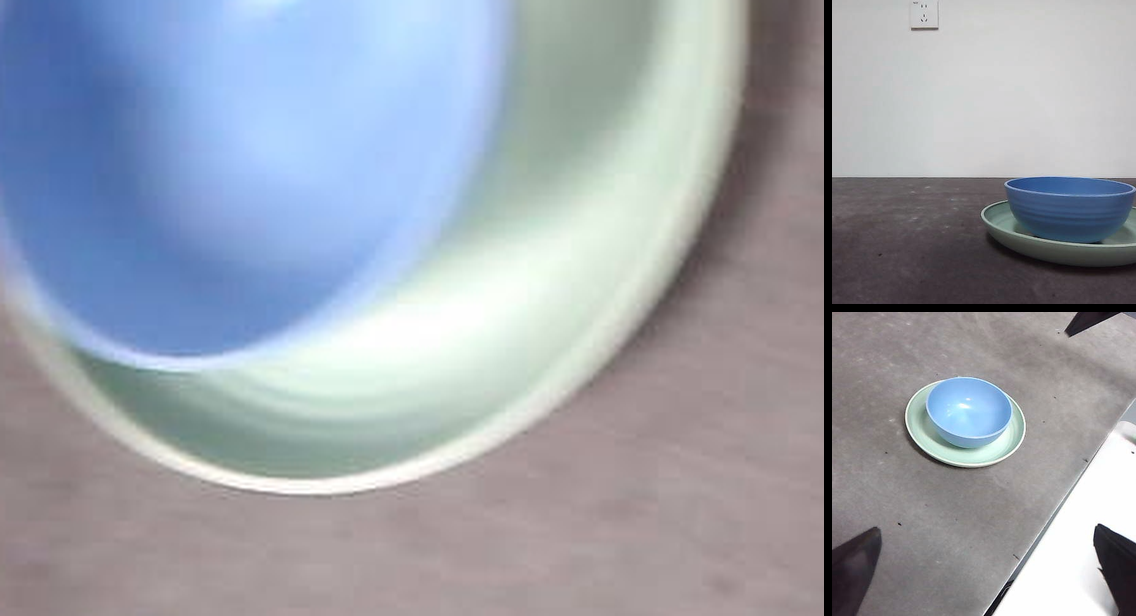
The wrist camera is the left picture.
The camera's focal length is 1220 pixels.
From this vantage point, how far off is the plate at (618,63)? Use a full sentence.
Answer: The camera is separated from the plate at (618,63) by 28.9 cm.
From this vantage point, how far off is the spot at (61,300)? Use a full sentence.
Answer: The camera is separated from the spot at (61,300) by 28.4 cm.
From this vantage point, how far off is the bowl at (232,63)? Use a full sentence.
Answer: The camera is separated from the bowl at (232,63) by 32.7 cm.
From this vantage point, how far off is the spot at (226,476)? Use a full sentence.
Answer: The camera is separated from the spot at (226,476) by 28.6 cm.
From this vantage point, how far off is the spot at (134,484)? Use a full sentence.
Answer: The camera is separated from the spot at (134,484) by 33.4 cm.
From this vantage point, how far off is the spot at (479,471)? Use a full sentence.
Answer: The camera is separated from the spot at (479,471) by 29.5 cm.
